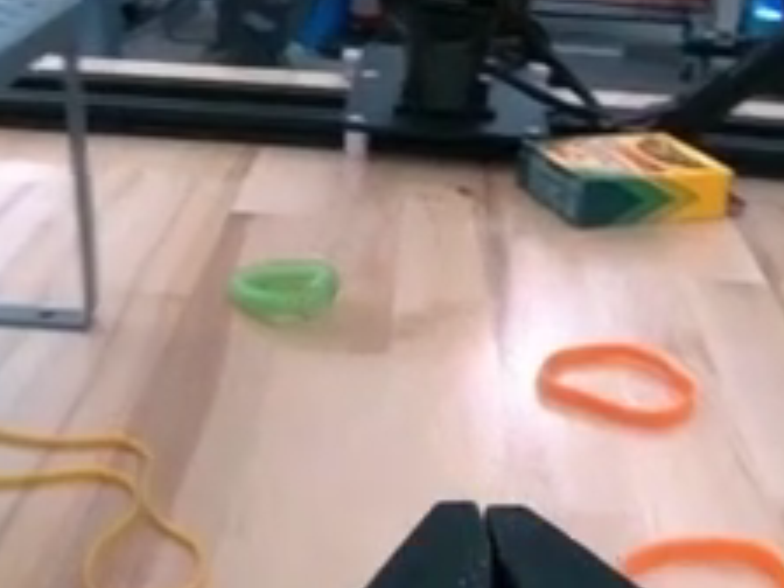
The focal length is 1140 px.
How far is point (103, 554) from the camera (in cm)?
35.2
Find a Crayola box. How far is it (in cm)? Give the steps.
Location: (610, 180)
Endpoints: (523, 180), (729, 180)
Span in pixels = 729 − 523 = 206 px
Physical span ≈ 11.4 cm
Distance from the camera = focal length × physical span ÷ span in pixels = 1140 × 11.4 ÷ 206 = 63.1 cm
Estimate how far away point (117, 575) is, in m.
0.342
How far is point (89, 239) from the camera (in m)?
0.466
